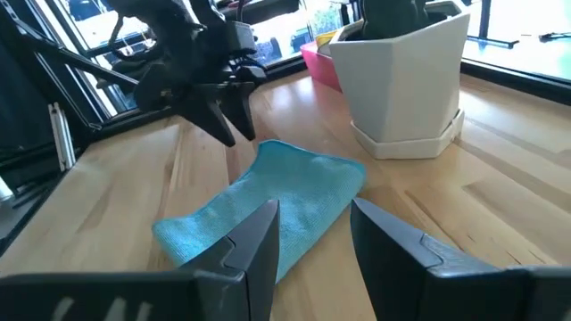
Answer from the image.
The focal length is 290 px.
the light blue towel located at (314, 181) forward separation from fingertips along the gripper's axis - 19.8 centimeters
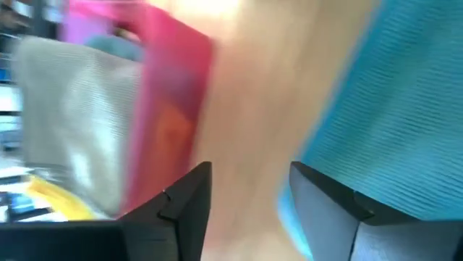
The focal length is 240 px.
the light blue towel located at (385, 145) forward separation from fingertips along the gripper's axis - 1.7 centimeters
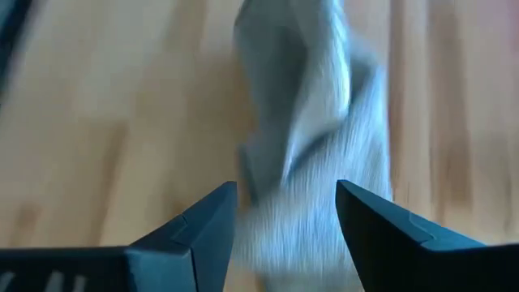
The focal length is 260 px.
the towel located at (318, 143) forward separation from fingertips along the gripper's axis - 6.9 centimeters
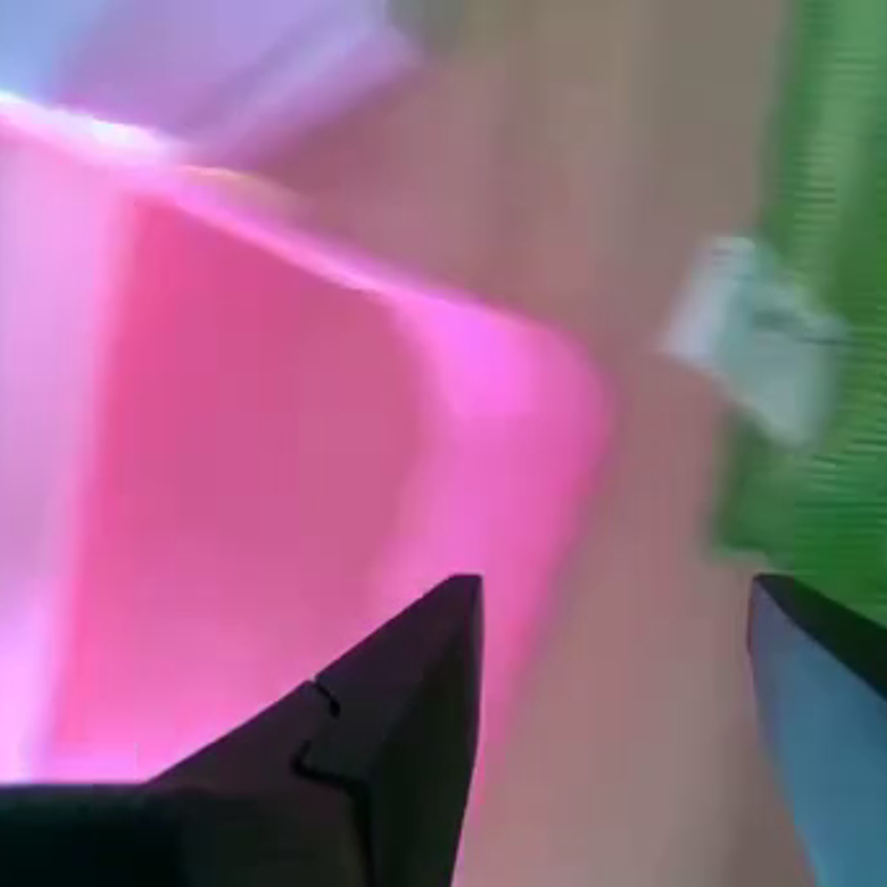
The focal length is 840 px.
the small white label located at (756, 336) forward separation from fingertips along the gripper's axis - 5.8 centimeters
